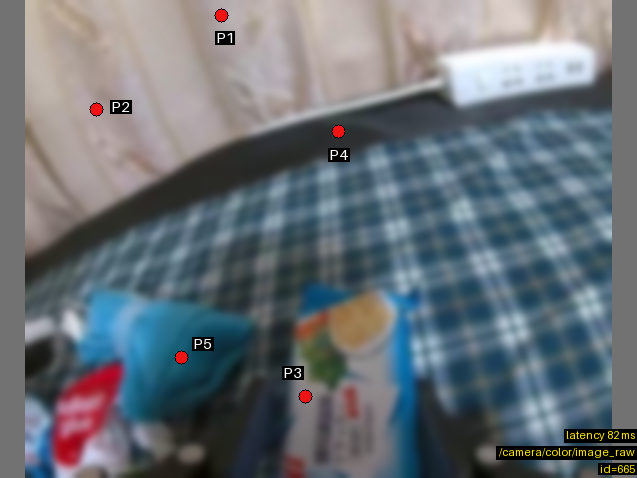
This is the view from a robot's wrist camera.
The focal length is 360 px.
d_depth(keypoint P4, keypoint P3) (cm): 20
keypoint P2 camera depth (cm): 30
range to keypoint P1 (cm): 26
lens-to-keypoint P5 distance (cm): 13
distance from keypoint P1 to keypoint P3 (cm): 30
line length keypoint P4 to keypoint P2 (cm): 25
